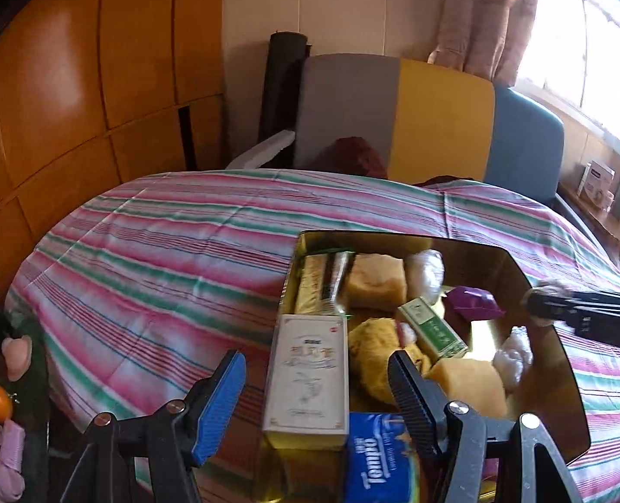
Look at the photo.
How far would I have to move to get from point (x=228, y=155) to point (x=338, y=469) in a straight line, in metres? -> 1.526 m
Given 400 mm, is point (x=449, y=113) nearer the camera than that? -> no
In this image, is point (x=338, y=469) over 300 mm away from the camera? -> no
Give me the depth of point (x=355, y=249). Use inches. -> 12.4 in
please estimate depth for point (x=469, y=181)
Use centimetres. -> 54.2 cm
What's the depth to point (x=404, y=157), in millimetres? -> 914 mm
